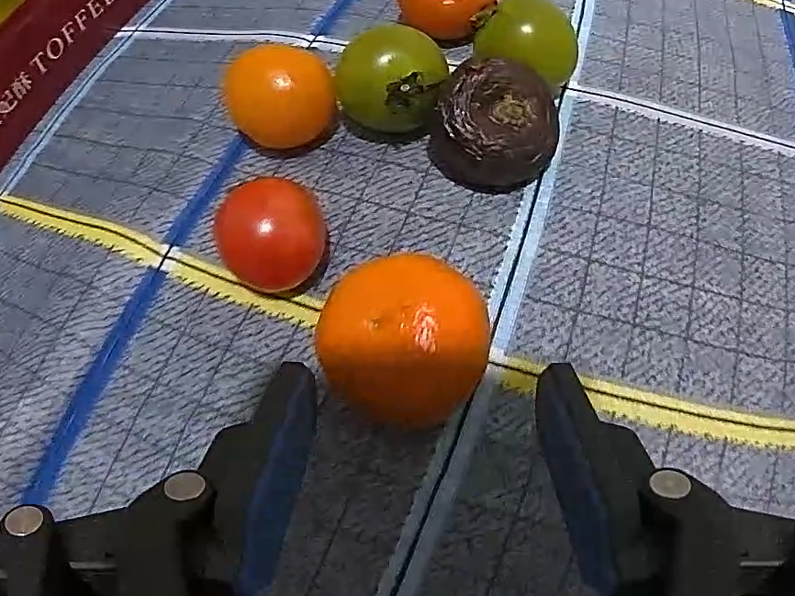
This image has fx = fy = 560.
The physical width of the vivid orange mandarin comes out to 3.8 centimeters.
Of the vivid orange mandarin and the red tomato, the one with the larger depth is the red tomato.
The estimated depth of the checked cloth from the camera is 17.1 centimeters.
